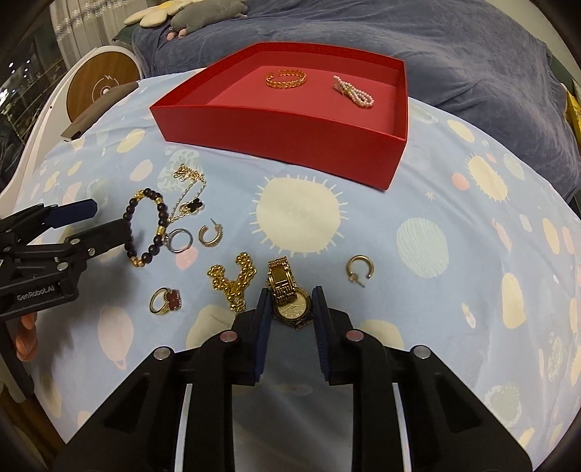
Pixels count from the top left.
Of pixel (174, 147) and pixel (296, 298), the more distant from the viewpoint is pixel (174, 147).
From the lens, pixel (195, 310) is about 12.5 centimeters away.
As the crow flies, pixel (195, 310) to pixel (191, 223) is 6.6 centimeters.
